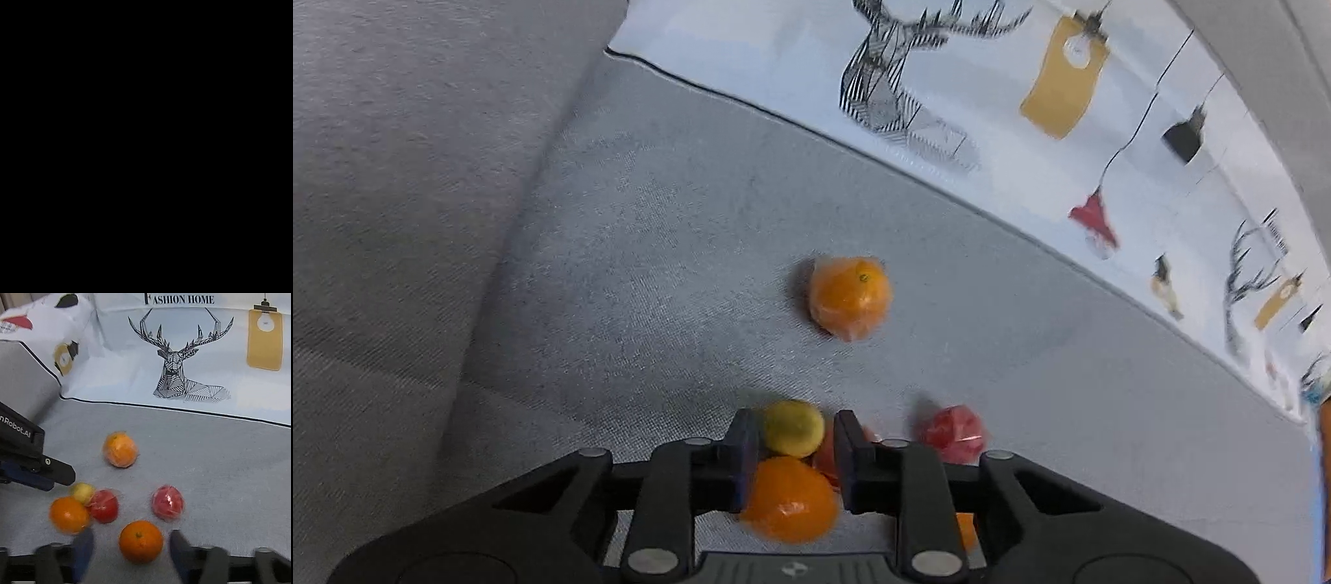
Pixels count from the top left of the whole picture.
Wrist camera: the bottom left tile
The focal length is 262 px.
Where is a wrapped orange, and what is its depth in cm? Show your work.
Location: (120, 449)
Endpoints: (106, 437), (133, 463)
Span in pixels = sqrt((133 - 106)**2 + (463 - 437)**2) = 37 px
True span ~ 4.3 cm
Distance from the camera = focal length * true span / span in pixels = 262 * 4.3 / 37 = 30.4 cm
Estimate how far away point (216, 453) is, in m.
0.30
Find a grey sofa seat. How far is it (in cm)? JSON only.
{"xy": [272, 491], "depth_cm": 24.5}
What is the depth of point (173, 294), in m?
0.38
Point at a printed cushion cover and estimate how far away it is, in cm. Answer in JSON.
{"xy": [220, 346], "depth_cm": 38.6}
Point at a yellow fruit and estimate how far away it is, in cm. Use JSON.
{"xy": [82, 493], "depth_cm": 26.3}
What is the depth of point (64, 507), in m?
0.24
